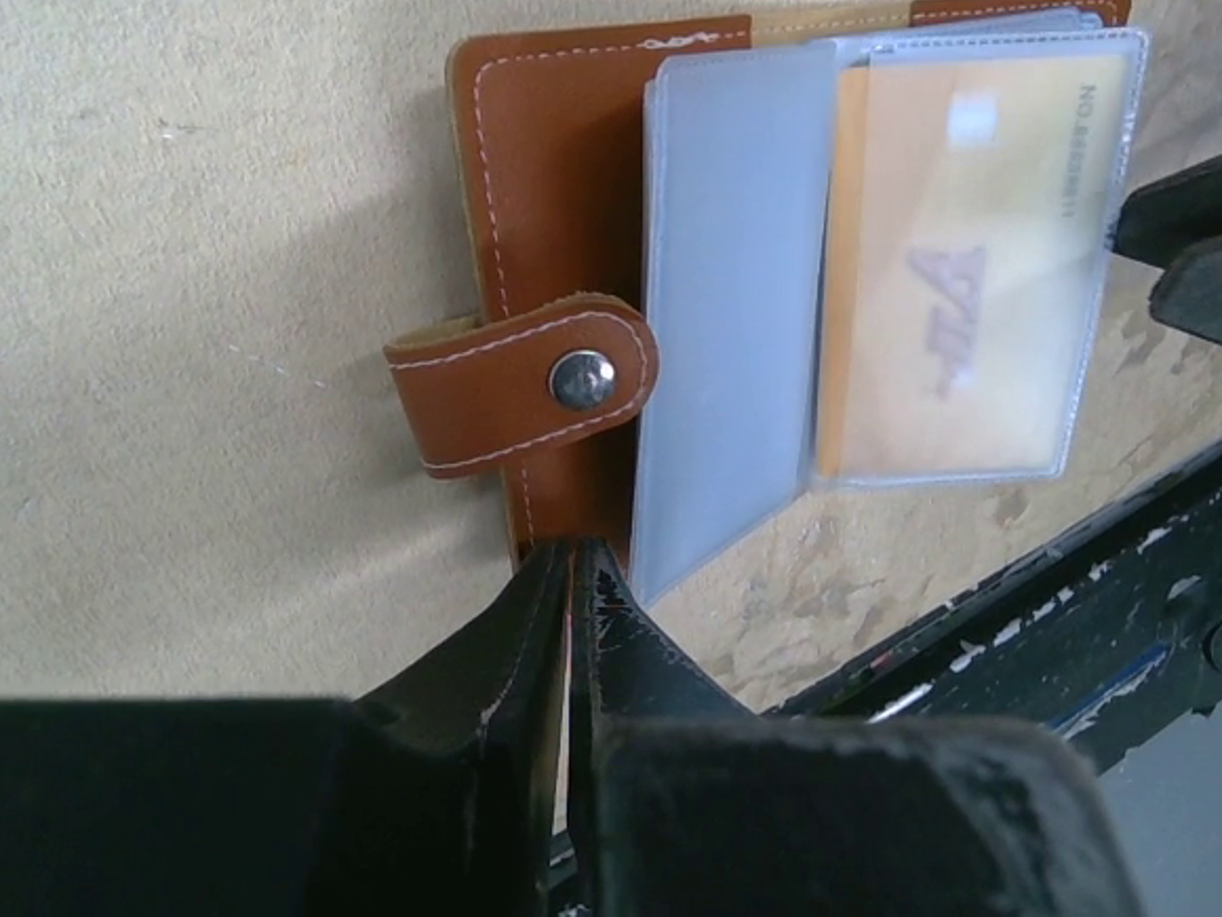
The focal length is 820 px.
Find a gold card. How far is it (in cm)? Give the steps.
Position in the image: (974, 169)
Opposite edges: (951, 475), (986, 59)
Span in pixels = √((986 - 951)² + (475 - 59)²) = 417 px
Physical span ≈ 8.5 cm
Distance = focal length × physical span / span in pixels = 820 × 8.5 / 417 = 16.7 cm
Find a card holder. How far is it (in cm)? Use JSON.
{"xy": [548, 104], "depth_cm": 12.0}
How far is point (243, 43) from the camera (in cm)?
11.6
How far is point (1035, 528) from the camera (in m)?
0.256
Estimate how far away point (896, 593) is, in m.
0.236
